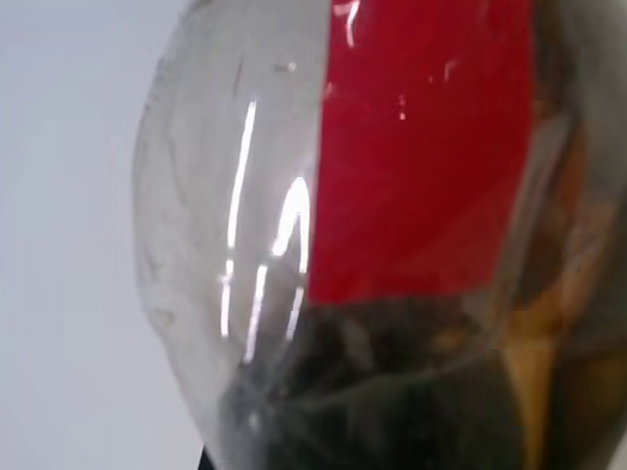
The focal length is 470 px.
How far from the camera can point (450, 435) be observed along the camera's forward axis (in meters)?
0.057

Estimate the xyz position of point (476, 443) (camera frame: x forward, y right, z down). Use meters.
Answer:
(0.057, 0.020, 0.026)

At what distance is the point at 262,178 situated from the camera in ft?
0.694

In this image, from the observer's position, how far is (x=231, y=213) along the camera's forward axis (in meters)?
0.215

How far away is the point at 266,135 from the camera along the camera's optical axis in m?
0.214

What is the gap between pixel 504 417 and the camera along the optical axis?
6.0cm

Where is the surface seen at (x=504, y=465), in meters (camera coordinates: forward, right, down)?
(0.056, 0.023, 0.028)

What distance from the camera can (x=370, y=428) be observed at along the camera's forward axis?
58 mm

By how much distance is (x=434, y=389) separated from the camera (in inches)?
2.43

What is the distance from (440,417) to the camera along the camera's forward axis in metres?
0.059

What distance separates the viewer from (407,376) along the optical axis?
0.063 m
